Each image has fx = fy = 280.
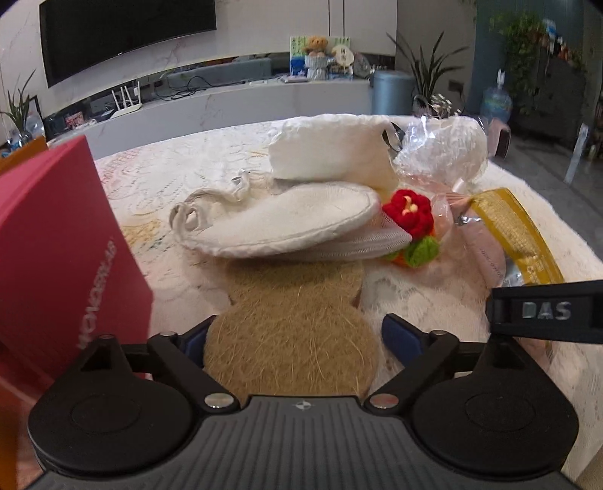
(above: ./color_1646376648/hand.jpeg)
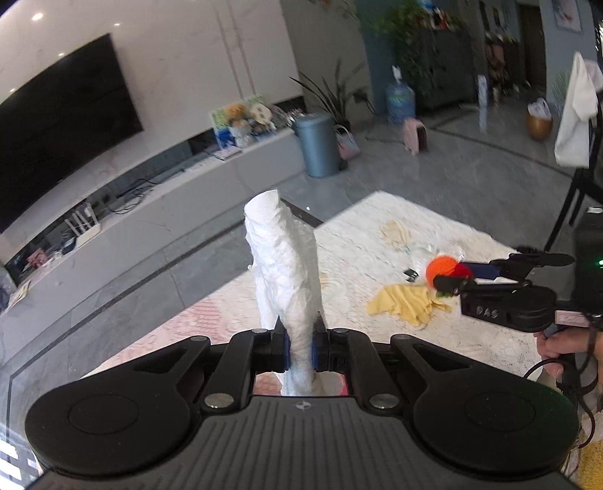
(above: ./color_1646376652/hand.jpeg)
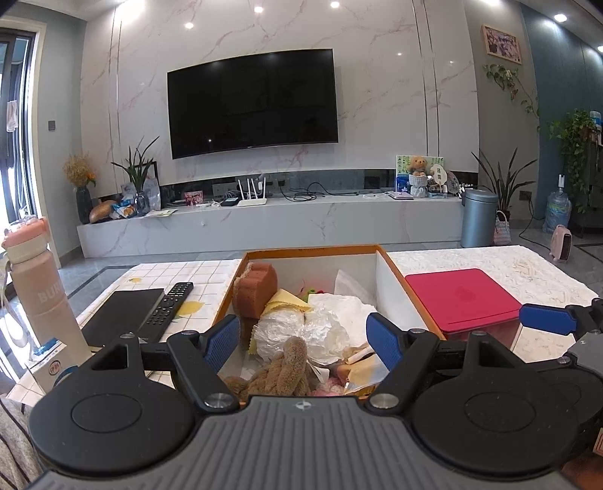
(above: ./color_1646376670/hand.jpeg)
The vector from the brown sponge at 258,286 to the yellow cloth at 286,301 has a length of 2 inches.
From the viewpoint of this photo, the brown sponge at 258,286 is 13 inches away.
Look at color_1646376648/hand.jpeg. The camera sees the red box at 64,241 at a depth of 3 inches.
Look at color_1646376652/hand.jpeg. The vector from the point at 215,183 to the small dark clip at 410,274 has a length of 56 inches.
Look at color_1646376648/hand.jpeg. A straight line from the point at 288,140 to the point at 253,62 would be 67 inches long.
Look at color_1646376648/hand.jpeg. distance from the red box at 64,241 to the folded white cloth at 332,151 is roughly 7 inches
